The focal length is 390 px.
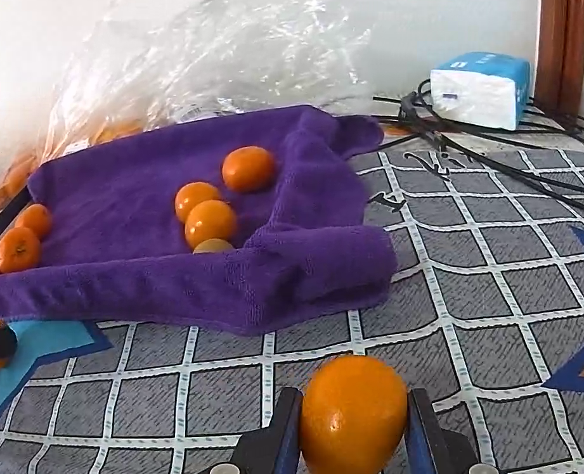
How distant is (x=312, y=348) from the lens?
0.178 metres

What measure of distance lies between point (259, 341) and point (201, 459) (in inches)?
2.58

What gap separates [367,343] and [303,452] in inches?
3.14

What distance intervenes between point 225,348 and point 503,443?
0.443ft

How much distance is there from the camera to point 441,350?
0.153m

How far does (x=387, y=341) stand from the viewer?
168 millimetres

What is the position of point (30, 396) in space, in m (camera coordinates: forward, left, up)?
(0.186, 0.166, -0.086)

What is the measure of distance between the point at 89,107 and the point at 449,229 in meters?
0.468

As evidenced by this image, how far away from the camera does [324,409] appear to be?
0.096 m

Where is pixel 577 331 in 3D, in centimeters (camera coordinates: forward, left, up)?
(14.8, -13.7, -4.2)

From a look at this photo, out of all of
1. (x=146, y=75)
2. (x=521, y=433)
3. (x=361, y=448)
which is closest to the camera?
(x=361, y=448)

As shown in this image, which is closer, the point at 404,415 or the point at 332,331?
the point at 404,415

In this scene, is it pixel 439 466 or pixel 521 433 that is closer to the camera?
pixel 439 466

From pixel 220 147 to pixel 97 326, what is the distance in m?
0.204

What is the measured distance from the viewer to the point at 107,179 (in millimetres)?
385

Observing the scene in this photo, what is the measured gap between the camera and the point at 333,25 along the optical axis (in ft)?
1.224

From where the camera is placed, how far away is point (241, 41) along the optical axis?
0.403m

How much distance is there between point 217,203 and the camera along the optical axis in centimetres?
24.1

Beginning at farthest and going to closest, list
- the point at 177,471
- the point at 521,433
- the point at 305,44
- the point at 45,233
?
the point at 305,44
the point at 45,233
the point at 177,471
the point at 521,433

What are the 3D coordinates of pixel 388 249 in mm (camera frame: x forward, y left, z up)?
(168, -42, -5)

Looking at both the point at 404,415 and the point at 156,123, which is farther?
the point at 156,123

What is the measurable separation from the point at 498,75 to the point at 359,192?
20.6 cm

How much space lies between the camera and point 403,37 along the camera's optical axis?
45.4cm
